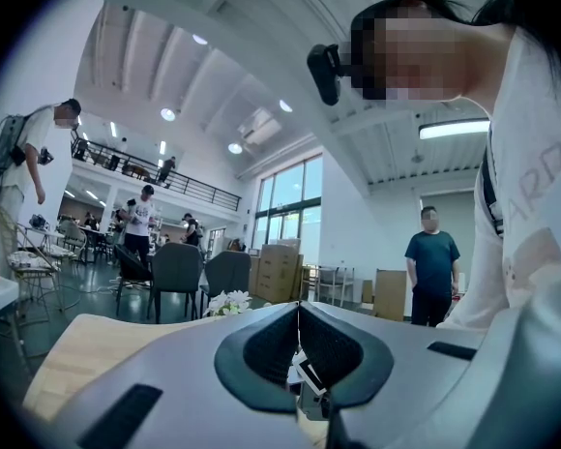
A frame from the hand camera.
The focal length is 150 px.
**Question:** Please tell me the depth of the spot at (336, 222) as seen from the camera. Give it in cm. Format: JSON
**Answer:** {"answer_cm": 371.6}

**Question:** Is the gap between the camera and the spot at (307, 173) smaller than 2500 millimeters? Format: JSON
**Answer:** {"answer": false}

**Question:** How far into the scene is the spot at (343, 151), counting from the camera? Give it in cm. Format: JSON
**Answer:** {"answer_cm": 206.2}

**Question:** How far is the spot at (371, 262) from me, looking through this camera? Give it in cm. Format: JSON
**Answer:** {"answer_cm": 290.0}

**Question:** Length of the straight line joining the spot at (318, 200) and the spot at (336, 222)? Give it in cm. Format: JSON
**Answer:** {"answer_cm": 95.1}

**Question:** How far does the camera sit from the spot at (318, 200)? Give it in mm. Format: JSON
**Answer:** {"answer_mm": 4320}

